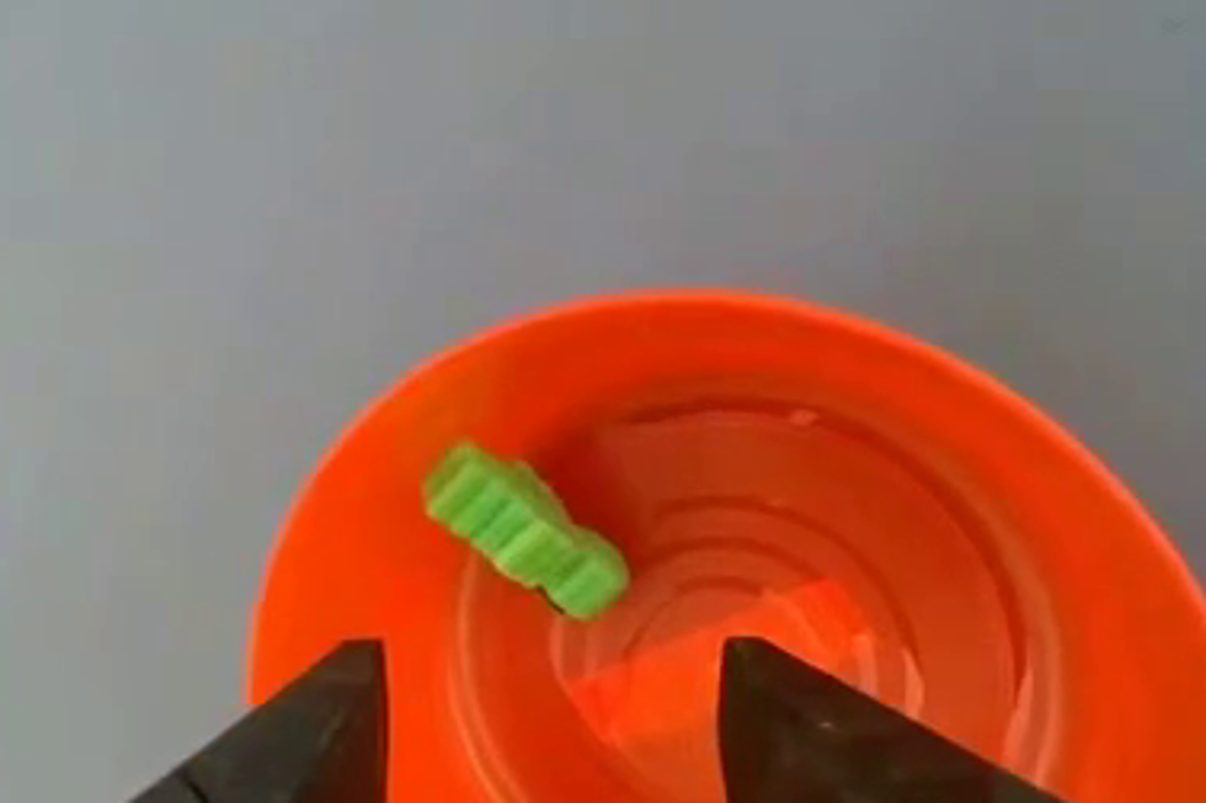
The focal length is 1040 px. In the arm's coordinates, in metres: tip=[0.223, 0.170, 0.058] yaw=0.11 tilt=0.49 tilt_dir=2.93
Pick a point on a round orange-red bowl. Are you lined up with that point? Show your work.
Round orange-red bowl: pixel (647, 750)
Where the gripper would land: (698, 564)
Offset right in the picture ≈ -0.008 m
Offset up in the picture ≈ -0.032 m
Picture right, in the arm's axes = (cos(yaw), sin(yaw)) = (cos(0.11), sin(0.11)) = (0.994, 0.110)
Picture up, in the arm's axes = (-sin(yaw), cos(yaw)) = (-0.110, 0.994)
Move = offset right × picture right + offset up × picture up = -0.008 × (0.994, 0.110) + (-0.032) × (-0.110, 0.994) = (-0.004, -0.033) m
New position = tip + move = (0.223, 0.170) + (-0.004, -0.033) = (0.219, 0.137) m
Distance to move = √((-0.004)² + (-0.033)²) = 0.033 m
Lined up (within 0.02 m)? 0.033 ≥ 0.02, so no
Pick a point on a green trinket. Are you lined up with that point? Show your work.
Green trinket: pixel (526, 535)
Where the gripper would land: (698, 564)
Offset right in the picture ≈ -0.018 m
Offset up in the picture ≈ 0.007 m
Picture right, in the arm's axes = (cos(yaw), sin(yaw)) = (cos(0.11), sin(0.11)) = (0.994, 0.110)
Picture up, in the arm's axes = (-sin(yaw), cos(yaw)) = (-0.110, 0.994)
Move = offset right × picture right + offset up × picture up = -0.018 × (0.994, 0.110) + 0.007 × (-0.110, 0.994) = (-0.019, 0.005) m
New position = tip + move = (0.223, 0.170) + (-0.019, 0.005) = (0.204, 0.175) m
Distance to move = √((-0.019)² + 0.005²) = 0.01965 m
Lined up (within 0.02 m)? 0.01965 < 0.02, so yes
